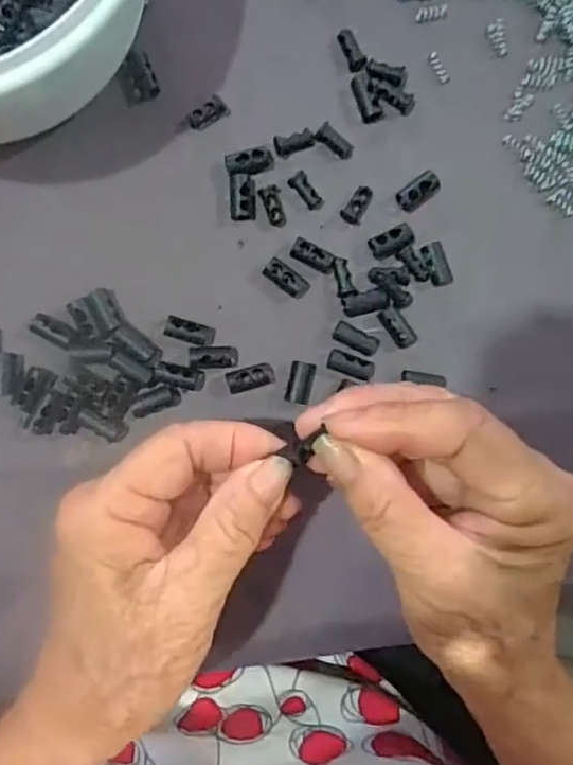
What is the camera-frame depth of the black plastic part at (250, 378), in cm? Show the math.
Edge pixels: (226, 384), (274, 371)
Physical size across the view ≈ 2.1 cm
Size in pixels = √((274 - 226)² + (384 - 371)²) = 50 px
Focal length ≈ 650 px
Depth = focal length × physical size / size in pixels = 650 × 2.1 / 50 = 27.3 cm
